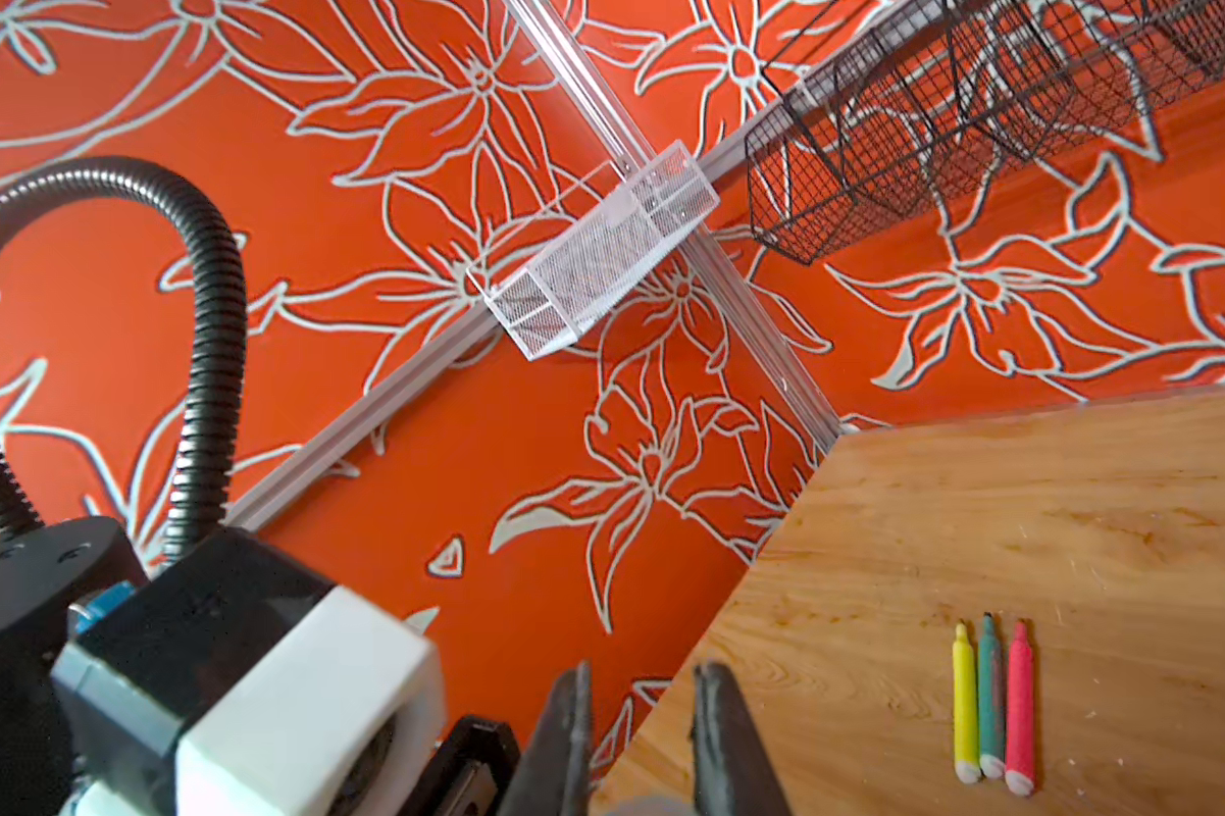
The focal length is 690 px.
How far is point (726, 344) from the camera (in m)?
0.955
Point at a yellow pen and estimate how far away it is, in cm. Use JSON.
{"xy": [962, 643], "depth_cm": 52.3}
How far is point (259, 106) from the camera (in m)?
0.726
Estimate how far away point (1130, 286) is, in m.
0.607
